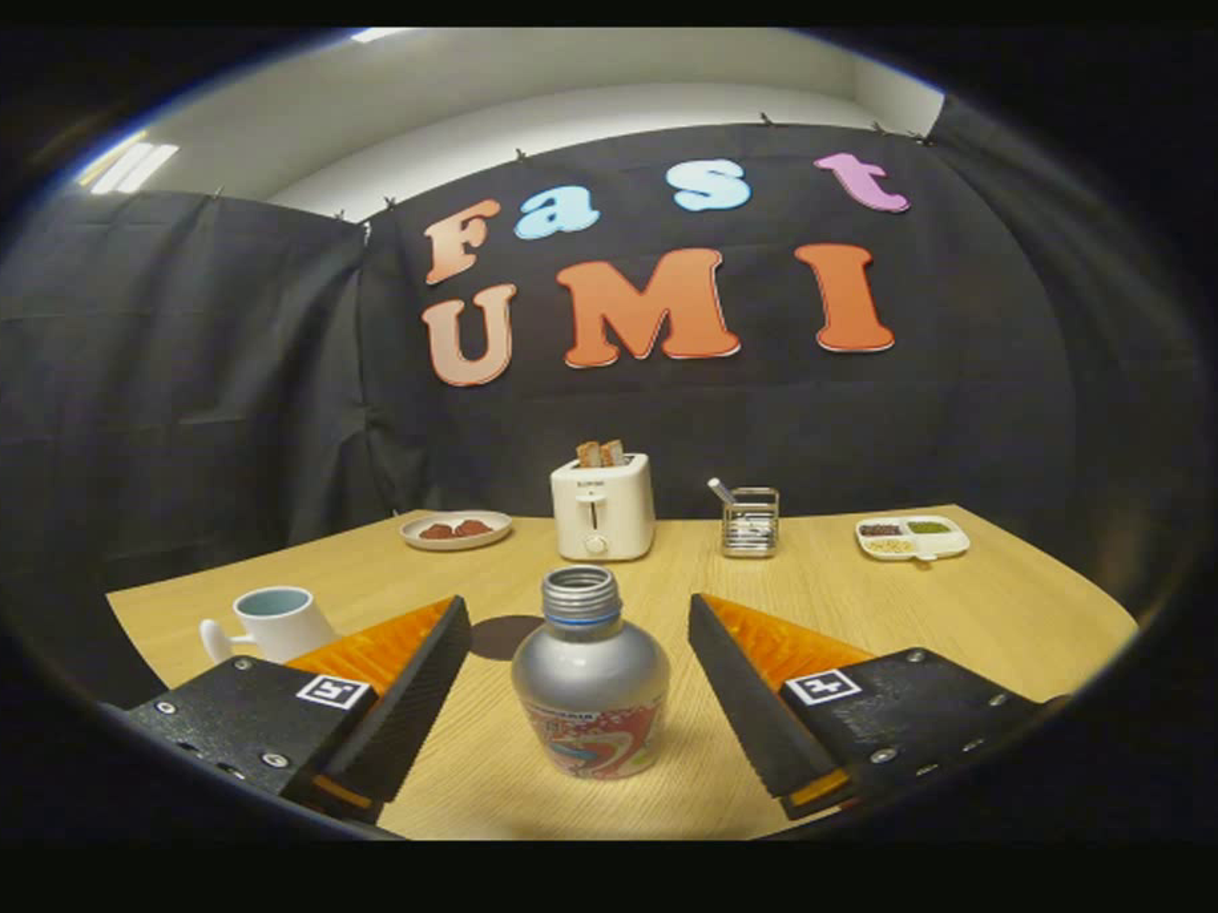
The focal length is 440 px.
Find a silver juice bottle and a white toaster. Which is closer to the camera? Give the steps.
Silver juice bottle: pixel (592, 665), depth: about 15.2 cm
White toaster: pixel (604, 499), depth: about 58.0 cm
Compare the depths: 15.2 < 58.0
Answer: silver juice bottle
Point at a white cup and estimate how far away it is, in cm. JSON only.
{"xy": [279, 618], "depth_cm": 25.1}
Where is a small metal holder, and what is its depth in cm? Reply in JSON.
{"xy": [751, 509], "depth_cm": 57.7}
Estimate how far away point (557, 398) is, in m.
0.969
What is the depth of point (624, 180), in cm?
82.5
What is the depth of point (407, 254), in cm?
107.6
